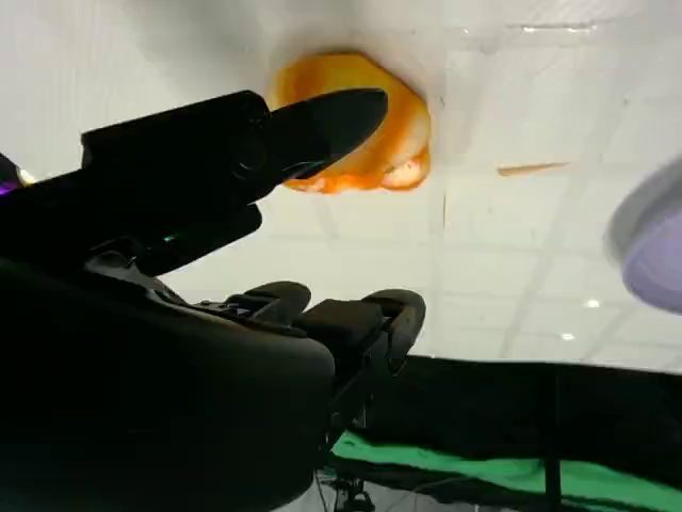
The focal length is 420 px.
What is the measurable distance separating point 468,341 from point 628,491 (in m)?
0.486

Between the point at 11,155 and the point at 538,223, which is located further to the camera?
the point at 11,155

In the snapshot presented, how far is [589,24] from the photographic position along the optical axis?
0.604ft

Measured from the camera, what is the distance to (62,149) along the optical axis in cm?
34.1

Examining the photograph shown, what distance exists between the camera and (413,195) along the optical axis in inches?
12.06

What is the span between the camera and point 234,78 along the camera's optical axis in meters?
0.247

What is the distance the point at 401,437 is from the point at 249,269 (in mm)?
486

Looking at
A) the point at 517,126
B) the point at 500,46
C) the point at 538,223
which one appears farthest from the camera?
the point at 538,223

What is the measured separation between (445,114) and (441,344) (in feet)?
1.160

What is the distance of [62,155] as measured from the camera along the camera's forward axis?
1.137ft

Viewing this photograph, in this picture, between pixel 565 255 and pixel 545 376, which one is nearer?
pixel 565 255

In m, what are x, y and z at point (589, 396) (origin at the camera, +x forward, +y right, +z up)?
(0.749, 0.450, -0.247)

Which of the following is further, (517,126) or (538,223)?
(538,223)

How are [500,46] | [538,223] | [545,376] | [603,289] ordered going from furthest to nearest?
1. [545,376]
2. [603,289]
3. [538,223]
4. [500,46]

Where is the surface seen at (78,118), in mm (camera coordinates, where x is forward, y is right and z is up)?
(305, -194, 104)

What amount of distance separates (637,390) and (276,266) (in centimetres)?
71.5

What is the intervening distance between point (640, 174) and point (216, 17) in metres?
0.258

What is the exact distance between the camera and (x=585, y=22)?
0.184m

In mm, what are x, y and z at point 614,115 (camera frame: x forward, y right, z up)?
(219, 145, 77)

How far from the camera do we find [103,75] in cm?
26.6

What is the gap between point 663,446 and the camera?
0.693 metres

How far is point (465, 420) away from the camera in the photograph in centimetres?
75.9

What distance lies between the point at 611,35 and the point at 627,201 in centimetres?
12.2
